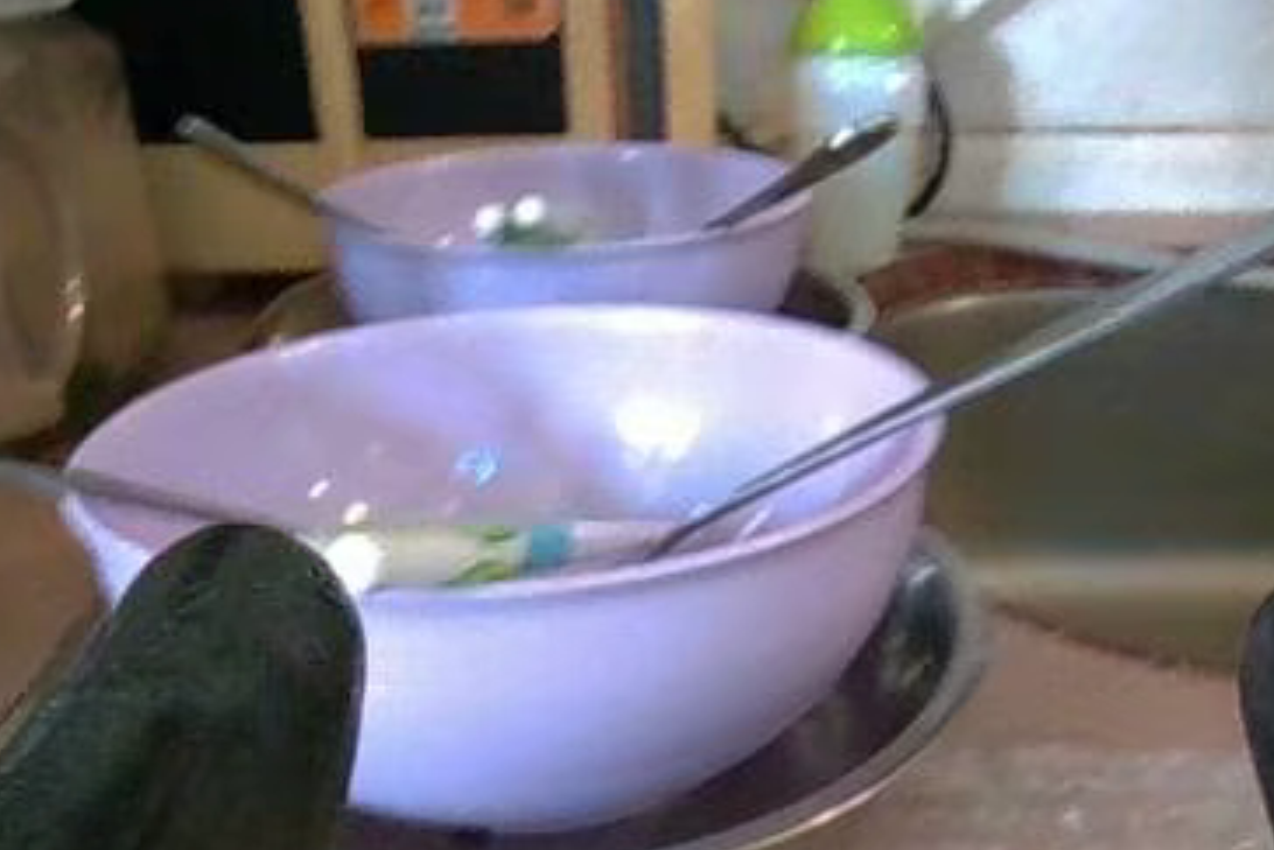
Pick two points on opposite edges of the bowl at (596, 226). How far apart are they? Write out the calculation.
True span ≈ 13.0 cm
Edge pixels: (331, 234), (807, 221)
Apparent span = √((807 - 331)² + (234 - 221)²) = 476 px
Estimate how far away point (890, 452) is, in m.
0.24
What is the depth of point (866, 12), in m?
0.52
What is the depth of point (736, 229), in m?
0.37
